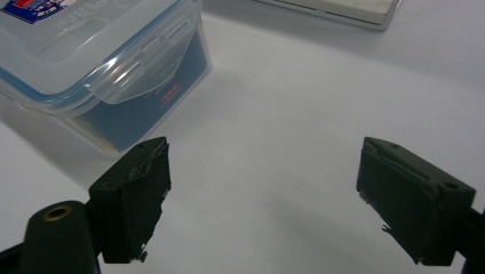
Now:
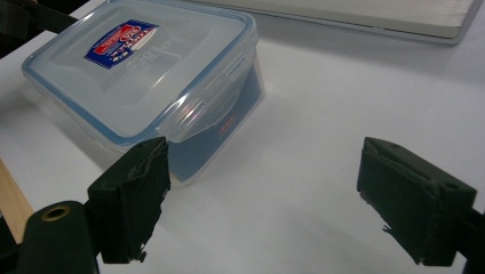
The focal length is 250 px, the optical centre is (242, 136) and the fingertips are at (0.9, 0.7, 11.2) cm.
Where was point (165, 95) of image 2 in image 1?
[97, 52]
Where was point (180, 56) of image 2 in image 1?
[117, 14]
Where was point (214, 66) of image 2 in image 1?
[153, 27]
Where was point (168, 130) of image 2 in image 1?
[100, 89]
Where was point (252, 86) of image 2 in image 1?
[196, 54]
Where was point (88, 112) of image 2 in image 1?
[2, 68]
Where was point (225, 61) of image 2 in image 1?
[165, 22]
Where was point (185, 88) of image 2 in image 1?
[120, 47]
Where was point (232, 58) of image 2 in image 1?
[173, 21]
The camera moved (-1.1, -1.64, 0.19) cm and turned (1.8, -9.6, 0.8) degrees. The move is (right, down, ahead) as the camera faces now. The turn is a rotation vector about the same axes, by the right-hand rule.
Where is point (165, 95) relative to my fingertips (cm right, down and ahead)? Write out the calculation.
Match in image 1: (97, 52)
Lens distortion: small
Without the rotation = (97, 52) rotated by (-1.8, 9.6, -0.8) degrees = (149, 68)
Parallax in y = 68 − 95 = -27 px
Pixels from centre = 68 − 136 = -68 px
Depth = (focal length × move down − pixels from centre × move ahead) ÷ parallax = (250 × (-1.64) − (-68) × 0.19) ÷ (-27) = (-410 − (-12.92)) ÷ (-27) = -397.08 ÷ (-27) = 14.7 cm
Right of the camera = (x − centre x) × depth ÷ focal length = (165 − 242) × 14.7 ÷ 250 = -4.5 cm
Down from the camera = (y − centre y) × depth ÷ focal length = (95 − 136) × 14.7 ÷ 250 = -2.4 cm
From the fingertips = (right, down, depth) − fingertips = (-4.5, -2.4, 14.7) − (0.9, 0.7, 11.2) = (-5.4, -3.1, 3.5) cm
Between the fingers? no
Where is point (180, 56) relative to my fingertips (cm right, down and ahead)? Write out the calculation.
Match in image 1: (117, 14)
Lens distortion: small
Without the rotation = (117, 14) rotated by (-1.8, 9.6, -0.8) degrees = (166, 32)
Parallax in y = 32 − 56 = -24 px
Pixels from centre = 32 − 136 = -104 px
Depth = (focal length × move down − pixels from centre × move ahead) ÷ parallax = (250 × (-1.64) − (-104) × 0.19) ÷ (-24) = (-410 − (-19.76)) ÷ (-24) = -390.24 ÷ (-24) = 16.3 cm
Right of the camera = (x − centre x) × depth ÷ focal length = (180 − 242) × 16.3 ÷ 250 = -4.0 cm
Down from the camera = (y − centre y) × depth ÷ focal length = (56 − 136) × 16.3 ÷ 250 = -5.2 cm
From the fingertips = (right, down, depth) − fingertips = (-4.0, -5.2, 16.3) − (0.9, 0.7, 11.2) = (-4.9, -5.9, 5.1) cm
Between the fingers? no
